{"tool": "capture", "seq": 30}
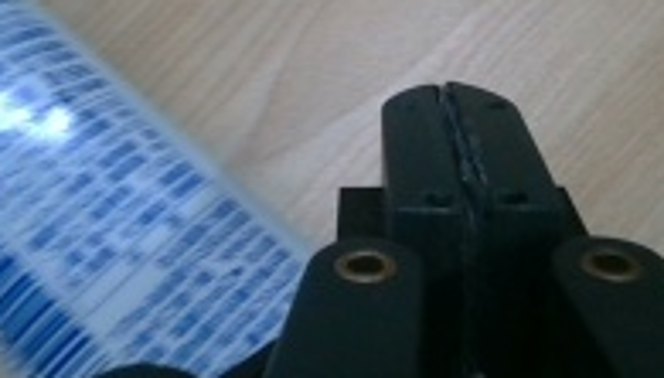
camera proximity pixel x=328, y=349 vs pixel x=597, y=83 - Pixel x=328, y=349.
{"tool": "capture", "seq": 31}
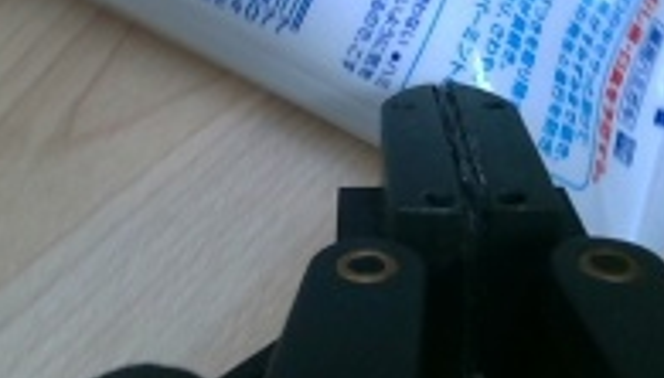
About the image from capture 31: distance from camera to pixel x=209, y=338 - 11.7 cm.
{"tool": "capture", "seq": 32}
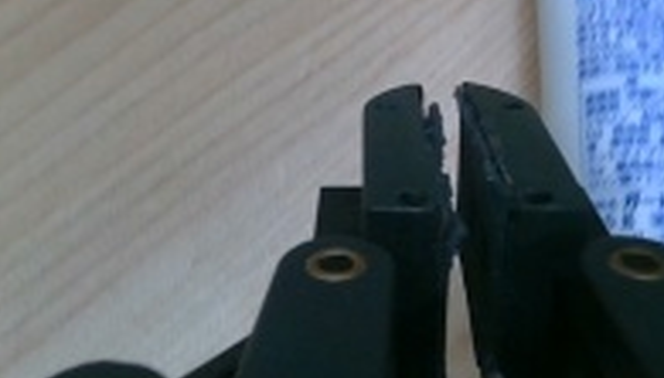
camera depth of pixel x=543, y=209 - 7.6 cm.
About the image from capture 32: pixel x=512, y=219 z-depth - 7.6 cm.
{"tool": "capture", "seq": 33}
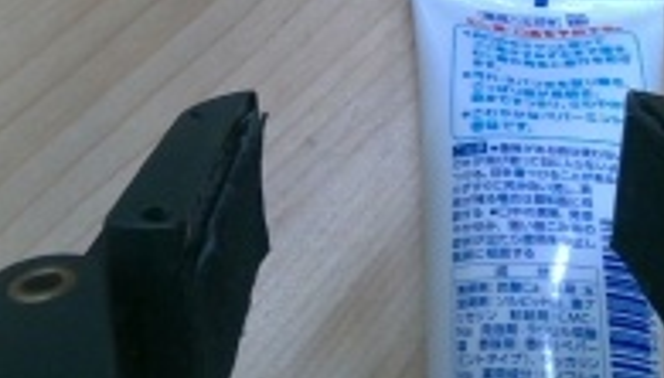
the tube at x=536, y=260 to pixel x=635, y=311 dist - 1.9 cm.
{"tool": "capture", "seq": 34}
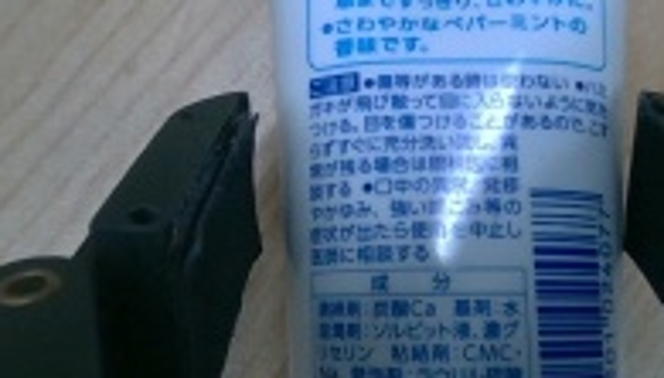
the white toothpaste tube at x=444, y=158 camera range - 9.1 cm.
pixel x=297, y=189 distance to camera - 9.9 cm.
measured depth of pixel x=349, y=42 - 9.7 cm.
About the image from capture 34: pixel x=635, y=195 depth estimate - 9.3 cm.
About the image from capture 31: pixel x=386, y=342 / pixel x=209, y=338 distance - 6.0 cm.
